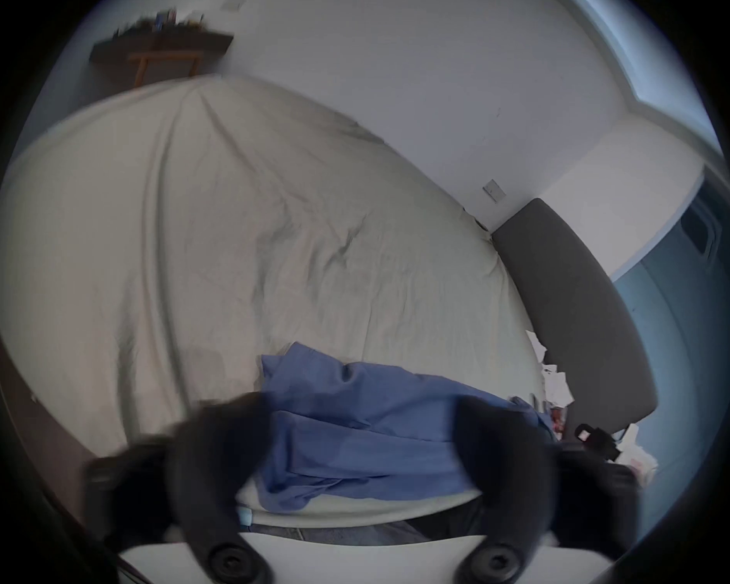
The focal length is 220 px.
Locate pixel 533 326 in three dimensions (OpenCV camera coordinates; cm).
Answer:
(87.6, 17.8, 92.2)

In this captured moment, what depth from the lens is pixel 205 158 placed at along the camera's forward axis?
251 mm

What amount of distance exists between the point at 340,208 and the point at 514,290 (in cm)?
108.0

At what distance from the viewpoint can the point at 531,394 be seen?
1.747ft

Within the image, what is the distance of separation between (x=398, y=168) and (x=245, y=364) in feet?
3.167

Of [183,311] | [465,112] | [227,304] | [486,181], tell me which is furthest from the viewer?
[486,181]

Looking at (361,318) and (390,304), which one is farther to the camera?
(390,304)

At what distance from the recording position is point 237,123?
1.186ft

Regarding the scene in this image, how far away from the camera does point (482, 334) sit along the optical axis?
1.574 ft

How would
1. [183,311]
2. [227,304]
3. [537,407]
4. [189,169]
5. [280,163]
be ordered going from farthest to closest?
[537,407]
[280,163]
[189,169]
[227,304]
[183,311]

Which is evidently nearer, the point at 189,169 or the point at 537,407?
the point at 189,169

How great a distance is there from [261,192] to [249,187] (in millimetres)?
20

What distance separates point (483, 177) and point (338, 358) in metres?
1.512

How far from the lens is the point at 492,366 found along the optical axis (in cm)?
43.6

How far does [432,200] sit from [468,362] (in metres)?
0.742

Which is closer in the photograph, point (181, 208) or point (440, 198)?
point (181, 208)

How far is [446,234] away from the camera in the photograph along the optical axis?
0.715 m

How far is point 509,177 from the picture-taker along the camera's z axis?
115.4 centimetres

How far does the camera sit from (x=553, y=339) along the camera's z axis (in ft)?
2.594

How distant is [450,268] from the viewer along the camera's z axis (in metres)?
0.558

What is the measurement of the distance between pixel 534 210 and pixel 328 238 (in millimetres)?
1548

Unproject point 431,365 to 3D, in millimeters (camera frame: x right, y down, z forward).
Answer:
(102, 111, 313)

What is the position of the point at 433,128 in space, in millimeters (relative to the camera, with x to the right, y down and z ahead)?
(401, -955, 1019)
